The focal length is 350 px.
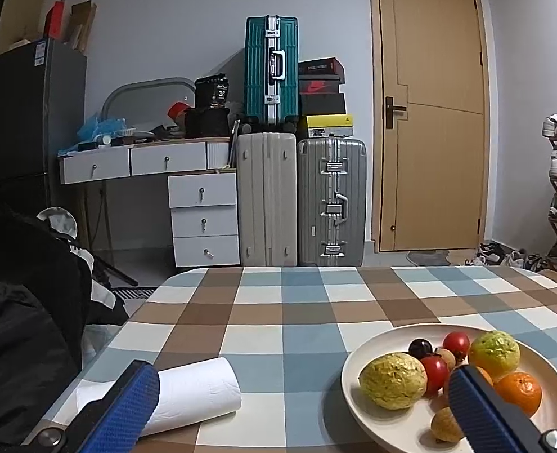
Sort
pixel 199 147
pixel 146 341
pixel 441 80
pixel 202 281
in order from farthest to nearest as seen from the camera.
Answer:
pixel 441 80
pixel 199 147
pixel 202 281
pixel 146 341

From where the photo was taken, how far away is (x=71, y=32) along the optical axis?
2116 millimetres

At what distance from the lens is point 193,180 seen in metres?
1.970

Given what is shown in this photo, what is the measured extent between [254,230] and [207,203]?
320 millimetres

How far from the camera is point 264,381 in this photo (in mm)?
326

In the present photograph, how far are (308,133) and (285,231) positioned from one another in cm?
62.4

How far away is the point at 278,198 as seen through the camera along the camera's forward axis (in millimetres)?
2018

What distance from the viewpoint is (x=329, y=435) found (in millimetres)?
246

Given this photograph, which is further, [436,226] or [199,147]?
[436,226]

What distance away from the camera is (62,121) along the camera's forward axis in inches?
73.88

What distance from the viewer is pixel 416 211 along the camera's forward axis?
8.669 feet

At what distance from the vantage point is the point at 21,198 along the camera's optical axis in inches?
68.90

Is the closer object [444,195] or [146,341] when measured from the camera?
[146,341]

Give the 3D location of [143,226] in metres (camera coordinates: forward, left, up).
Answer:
(2.421, 0.997, 0.019)

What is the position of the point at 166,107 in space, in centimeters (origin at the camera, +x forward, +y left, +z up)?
(232.0, 81.5, 87.2)

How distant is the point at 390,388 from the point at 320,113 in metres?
2.089

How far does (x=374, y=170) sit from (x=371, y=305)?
2.232 metres

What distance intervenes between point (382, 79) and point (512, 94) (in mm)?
1183

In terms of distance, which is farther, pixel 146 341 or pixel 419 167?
pixel 419 167

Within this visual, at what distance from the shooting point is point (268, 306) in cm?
50.6

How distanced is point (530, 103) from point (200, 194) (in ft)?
8.464

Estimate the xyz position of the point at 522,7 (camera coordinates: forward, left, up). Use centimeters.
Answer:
(194.2, -199.3, 195.7)

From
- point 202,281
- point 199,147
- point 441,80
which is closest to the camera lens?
point 202,281
